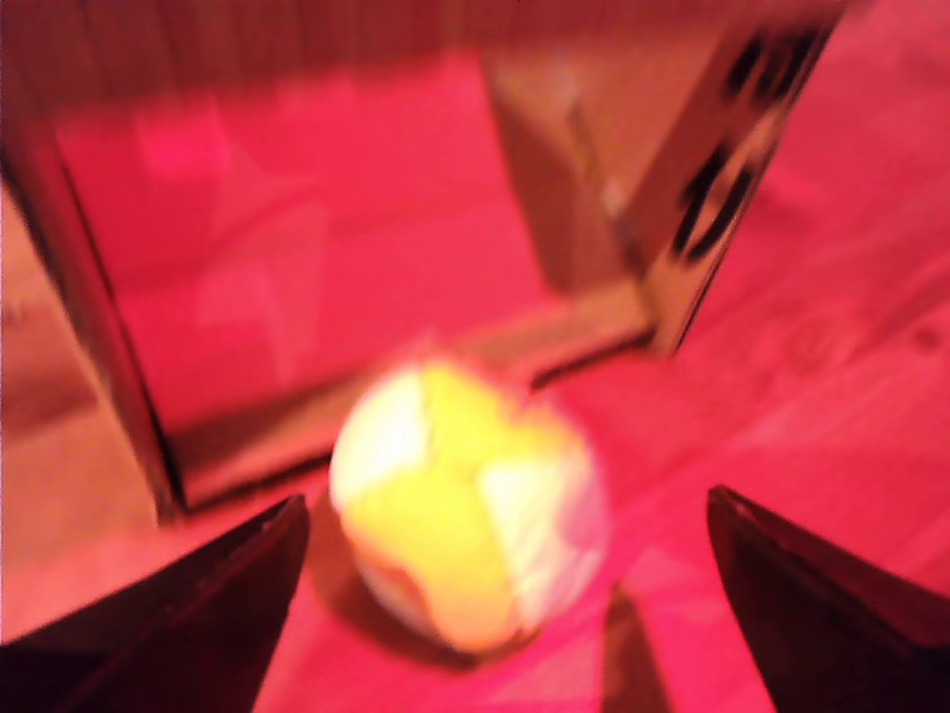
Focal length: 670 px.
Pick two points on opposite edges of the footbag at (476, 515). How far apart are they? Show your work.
Actual span: about 5.5 cm
Edges: (335, 449), (596, 572)
Span in pixels = sqrt((596 - 335)^2 + (572 - 449)^2) = 289 px
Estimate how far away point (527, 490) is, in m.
0.117
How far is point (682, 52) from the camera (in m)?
0.161
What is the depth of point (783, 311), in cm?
22.4
